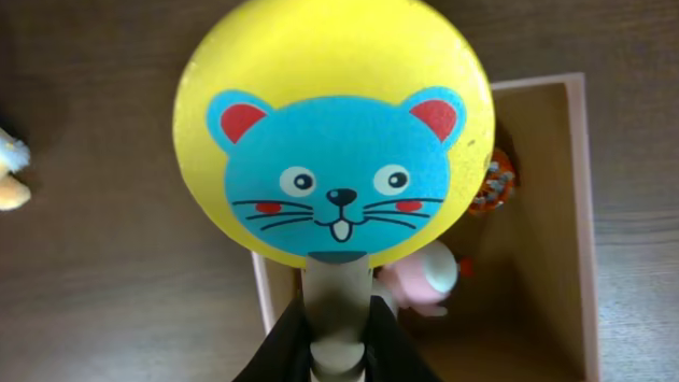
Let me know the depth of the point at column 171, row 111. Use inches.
approximately 11.4 in

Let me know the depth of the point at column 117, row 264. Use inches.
approximately 12.0 in

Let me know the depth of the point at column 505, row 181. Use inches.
approximately 9.7 in

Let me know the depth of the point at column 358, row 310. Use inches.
approximately 3.2 in

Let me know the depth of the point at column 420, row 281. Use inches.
approximately 9.8 in

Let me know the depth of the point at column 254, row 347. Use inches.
approximately 12.1 in

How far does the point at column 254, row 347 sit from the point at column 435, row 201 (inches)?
approximately 11.1 in

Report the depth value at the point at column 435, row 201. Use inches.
approximately 3.1 in

